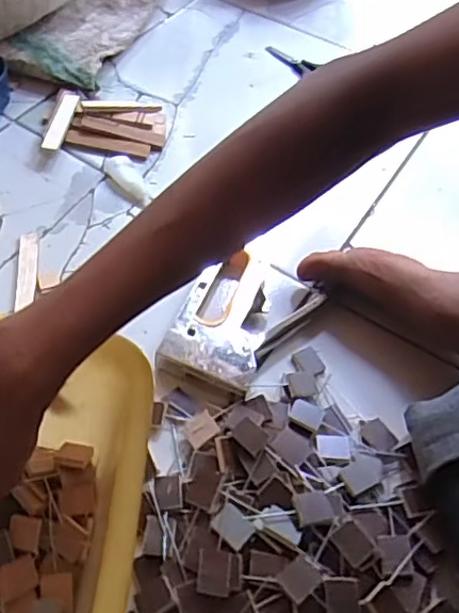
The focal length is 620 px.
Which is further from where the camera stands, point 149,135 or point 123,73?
point 123,73

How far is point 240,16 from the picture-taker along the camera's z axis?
85.6cm

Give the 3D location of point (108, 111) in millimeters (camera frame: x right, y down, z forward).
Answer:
(-141, -226, 682)

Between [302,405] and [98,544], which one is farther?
[302,405]

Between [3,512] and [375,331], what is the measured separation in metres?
0.339

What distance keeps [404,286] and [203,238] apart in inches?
9.11

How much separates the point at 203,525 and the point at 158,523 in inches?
1.25

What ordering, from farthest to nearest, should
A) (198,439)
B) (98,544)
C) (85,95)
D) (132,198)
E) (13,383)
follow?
(85,95), (132,198), (198,439), (98,544), (13,383)

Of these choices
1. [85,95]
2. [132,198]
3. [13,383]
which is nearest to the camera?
[13,383]

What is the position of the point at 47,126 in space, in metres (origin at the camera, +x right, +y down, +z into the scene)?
(-0.211, -0.208, 0.678)

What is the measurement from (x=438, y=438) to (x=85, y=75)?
0.546 metres

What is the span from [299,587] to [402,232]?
439 mm

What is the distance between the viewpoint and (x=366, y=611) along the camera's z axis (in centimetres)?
42.1

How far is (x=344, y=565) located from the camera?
440mm

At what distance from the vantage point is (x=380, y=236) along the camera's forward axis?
736 millimetres

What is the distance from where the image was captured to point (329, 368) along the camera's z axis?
21.29 inches

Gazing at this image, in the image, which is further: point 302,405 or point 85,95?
point 85,95

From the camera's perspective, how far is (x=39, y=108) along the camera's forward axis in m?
0.698

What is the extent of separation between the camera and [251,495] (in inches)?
18.14

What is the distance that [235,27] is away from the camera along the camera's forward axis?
836mm

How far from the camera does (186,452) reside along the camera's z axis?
1.590 feet

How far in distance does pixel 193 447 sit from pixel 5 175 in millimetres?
356

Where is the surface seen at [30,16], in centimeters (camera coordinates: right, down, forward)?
(-24.1, -35.0, 68.9)
